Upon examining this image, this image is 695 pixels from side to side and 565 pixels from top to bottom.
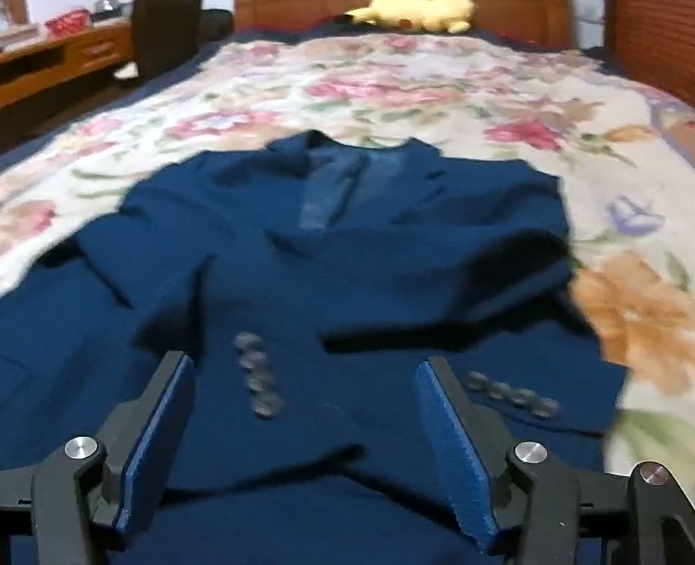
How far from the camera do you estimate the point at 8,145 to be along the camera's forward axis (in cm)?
120.8

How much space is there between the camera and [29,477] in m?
0.067

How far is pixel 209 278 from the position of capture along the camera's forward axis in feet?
0.892

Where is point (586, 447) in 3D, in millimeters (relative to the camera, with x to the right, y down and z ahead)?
(114, 79, 181)

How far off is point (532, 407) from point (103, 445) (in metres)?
0.204

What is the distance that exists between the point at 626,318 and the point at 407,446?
202mm

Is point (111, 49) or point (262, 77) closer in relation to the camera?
point (262, 77)

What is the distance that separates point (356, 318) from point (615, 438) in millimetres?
168

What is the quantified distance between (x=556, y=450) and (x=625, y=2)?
1.633 meters

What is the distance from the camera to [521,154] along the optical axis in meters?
0.553

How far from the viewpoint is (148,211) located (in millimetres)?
383

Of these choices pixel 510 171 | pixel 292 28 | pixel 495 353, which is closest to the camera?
pixel 495 353

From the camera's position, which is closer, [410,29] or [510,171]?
[510,171]

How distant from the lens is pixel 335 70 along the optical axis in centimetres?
117.2

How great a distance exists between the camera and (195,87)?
43.35 inches

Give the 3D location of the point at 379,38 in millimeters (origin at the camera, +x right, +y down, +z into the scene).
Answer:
(133, -878, 1456)

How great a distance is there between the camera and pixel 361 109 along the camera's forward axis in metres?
0.780
